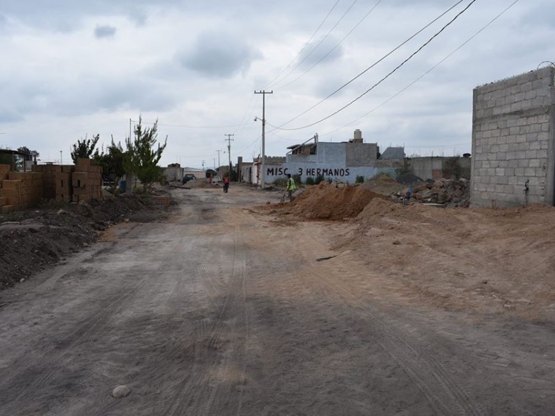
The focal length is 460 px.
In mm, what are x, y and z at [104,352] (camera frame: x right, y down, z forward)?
(-1880, 1571, 5039)

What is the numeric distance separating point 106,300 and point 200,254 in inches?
172

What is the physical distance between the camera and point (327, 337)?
5441 millimetres

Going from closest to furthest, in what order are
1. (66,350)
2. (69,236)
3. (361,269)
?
(66,350) < (361,269) < (69,236)

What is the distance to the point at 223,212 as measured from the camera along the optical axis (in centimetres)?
2339

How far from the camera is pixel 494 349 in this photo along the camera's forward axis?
4957mm

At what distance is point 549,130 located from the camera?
11.8 meters

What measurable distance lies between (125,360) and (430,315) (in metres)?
3.91

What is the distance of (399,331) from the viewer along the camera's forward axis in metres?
5.63

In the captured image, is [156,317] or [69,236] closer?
[156,317]

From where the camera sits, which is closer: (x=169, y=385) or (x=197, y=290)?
(x=169, y=385)

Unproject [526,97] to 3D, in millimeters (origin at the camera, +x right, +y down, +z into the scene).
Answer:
(6772, -3013, 12633)

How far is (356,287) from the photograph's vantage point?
313 inches

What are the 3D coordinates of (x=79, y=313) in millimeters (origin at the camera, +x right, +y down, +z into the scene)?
(-2767, 1478, 6480)

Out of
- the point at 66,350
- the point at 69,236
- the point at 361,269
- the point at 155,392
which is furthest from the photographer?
the point at 69,236

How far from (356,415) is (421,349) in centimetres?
164

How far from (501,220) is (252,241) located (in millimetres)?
6763

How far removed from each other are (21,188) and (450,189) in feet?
55.0

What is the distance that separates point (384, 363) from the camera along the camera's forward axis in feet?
15.2

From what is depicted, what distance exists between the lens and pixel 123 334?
18.4ft

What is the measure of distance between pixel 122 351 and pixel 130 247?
802cm

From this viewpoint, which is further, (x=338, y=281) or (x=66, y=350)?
(x=338, y=281)

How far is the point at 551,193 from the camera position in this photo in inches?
461
